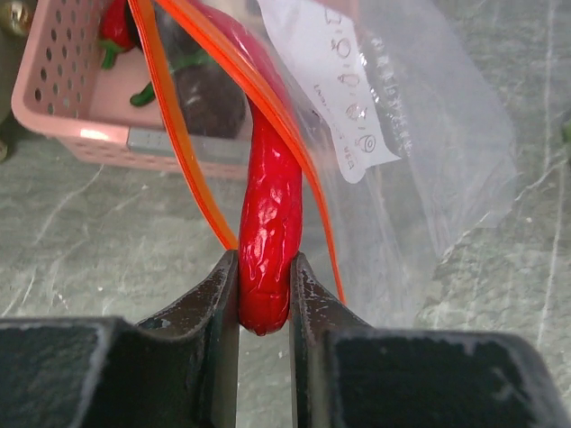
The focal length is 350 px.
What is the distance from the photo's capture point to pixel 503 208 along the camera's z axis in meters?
0.35

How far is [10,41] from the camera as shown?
0.24 m

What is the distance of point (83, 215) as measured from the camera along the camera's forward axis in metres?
0.27

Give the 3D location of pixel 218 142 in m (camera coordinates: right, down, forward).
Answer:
(-0.041, -0.043, 0.215)

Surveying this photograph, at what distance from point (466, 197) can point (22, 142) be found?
0.39 meters

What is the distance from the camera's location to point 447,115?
363mm

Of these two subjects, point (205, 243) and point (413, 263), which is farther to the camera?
point (413, 263)

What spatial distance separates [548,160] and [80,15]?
0.46 metres

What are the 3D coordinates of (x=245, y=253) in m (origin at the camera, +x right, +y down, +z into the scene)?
(-0.015, 0.014, 0.128)

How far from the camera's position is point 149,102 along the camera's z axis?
0.30 metres

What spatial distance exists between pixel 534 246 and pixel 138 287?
0.37 m

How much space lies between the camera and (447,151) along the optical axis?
13.84 inches

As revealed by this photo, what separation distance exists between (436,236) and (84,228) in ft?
0.98

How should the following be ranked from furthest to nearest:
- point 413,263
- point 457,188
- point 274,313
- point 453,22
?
point 453,22
point 457,188
point 413,263
point 274,313

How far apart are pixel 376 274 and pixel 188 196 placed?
0.561 feet

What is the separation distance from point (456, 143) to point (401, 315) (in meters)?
0.18

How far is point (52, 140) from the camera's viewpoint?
10.90 inches

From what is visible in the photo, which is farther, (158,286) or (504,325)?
(504,325)

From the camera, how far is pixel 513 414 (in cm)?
3.0

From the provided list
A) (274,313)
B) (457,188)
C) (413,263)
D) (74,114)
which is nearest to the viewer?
(274,313)

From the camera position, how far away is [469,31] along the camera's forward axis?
0.40 m

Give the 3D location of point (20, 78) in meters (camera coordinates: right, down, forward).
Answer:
(-0.153, -0.078, 0.201)

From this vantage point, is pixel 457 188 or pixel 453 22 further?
pixel 453 22
